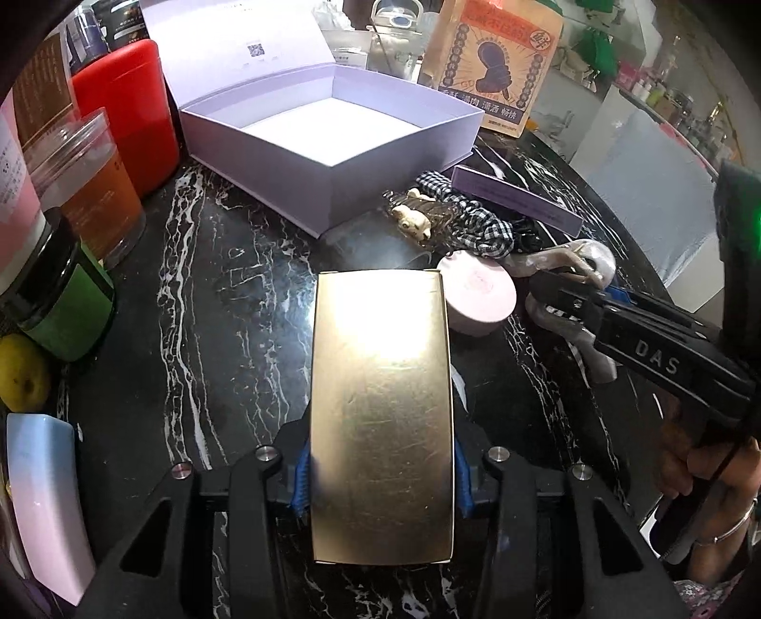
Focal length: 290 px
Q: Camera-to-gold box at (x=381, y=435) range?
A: The z-distance from the camera to the gold box at (x=381, y=435) is 8.2 centimetres.
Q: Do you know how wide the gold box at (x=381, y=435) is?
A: The gold box at (x=381, y=435) is roughly 4.3 centimetres across.
